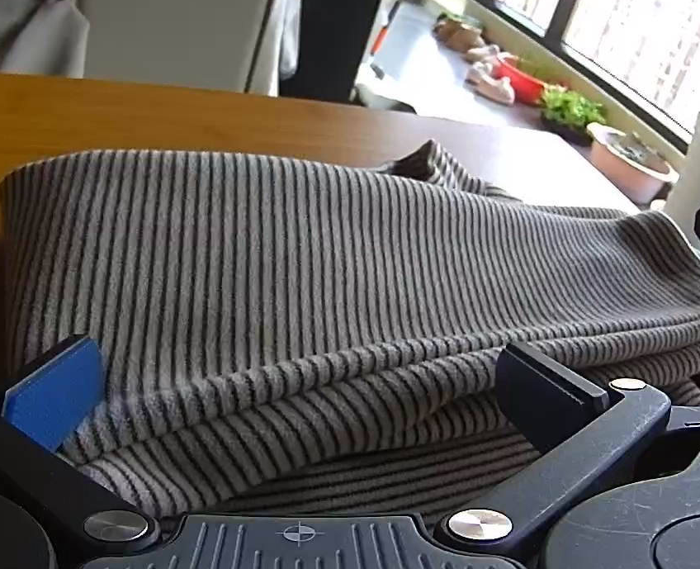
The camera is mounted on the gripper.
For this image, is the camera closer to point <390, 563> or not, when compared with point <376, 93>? yes
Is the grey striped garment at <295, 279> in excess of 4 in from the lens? yes
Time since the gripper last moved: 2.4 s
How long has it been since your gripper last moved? 2.4 seconds
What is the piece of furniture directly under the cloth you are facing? The cloth is on a wooden table.
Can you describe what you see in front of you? My gripper is open in front of a grey and black striped fabric item lying on a wooden table, with a bright windowed area holding bowls and greenery in the background.
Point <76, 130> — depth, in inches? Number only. 10.4
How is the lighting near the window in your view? It is very bright there, with some areas washed out by daylight.
